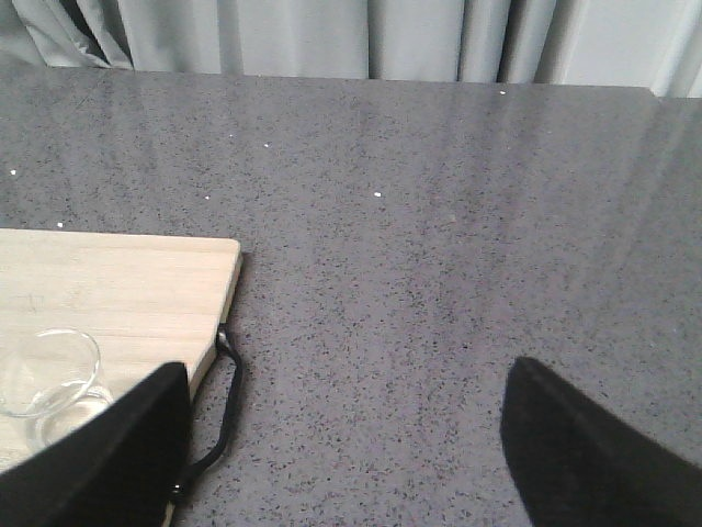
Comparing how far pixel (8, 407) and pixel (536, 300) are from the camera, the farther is pixel (536, 300).
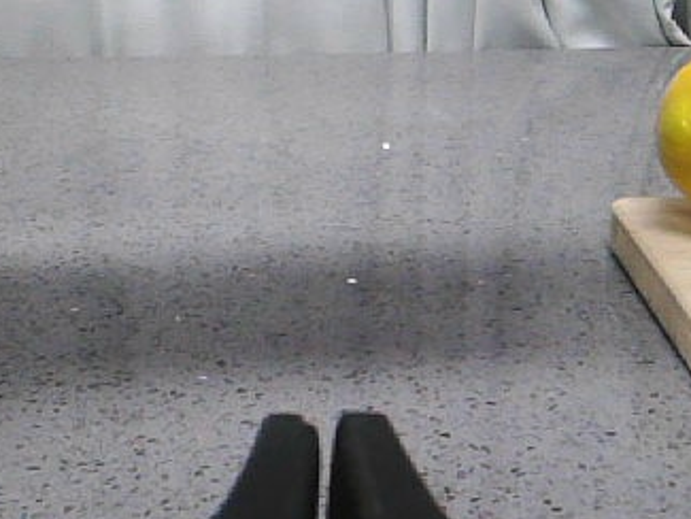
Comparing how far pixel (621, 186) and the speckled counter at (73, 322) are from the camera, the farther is pixel (621, 186).
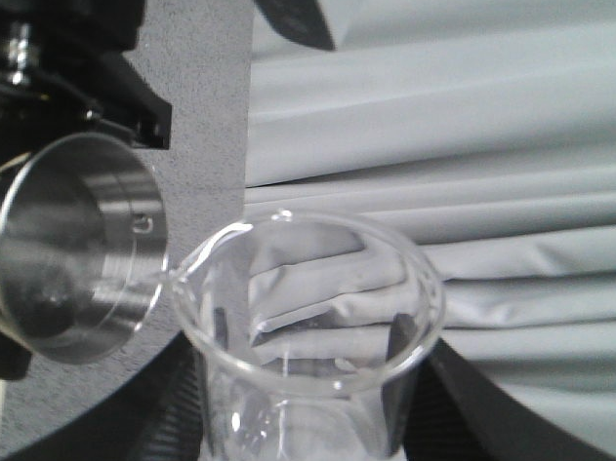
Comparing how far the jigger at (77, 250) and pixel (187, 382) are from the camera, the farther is the jigger at (77, 250).
